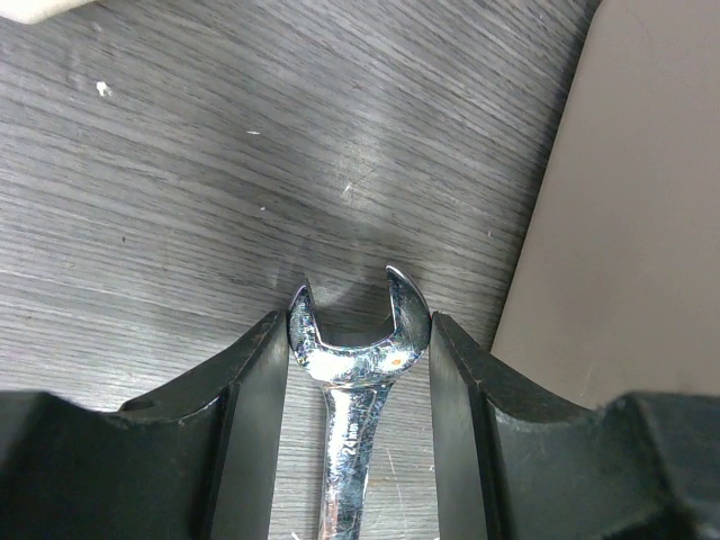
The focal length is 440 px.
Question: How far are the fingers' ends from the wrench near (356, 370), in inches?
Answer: 0.7

